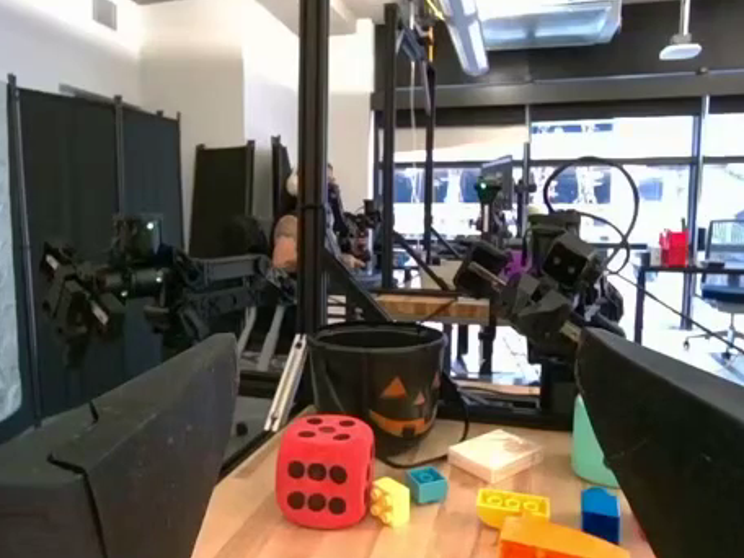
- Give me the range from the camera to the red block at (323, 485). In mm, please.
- 472 millimeters
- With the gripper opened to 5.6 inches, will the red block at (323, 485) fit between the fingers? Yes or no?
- yes
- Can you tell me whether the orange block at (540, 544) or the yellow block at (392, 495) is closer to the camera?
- the orange block
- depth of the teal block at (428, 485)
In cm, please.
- 52.2 centimeters
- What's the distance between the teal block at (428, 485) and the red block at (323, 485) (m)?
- 0.112 meters
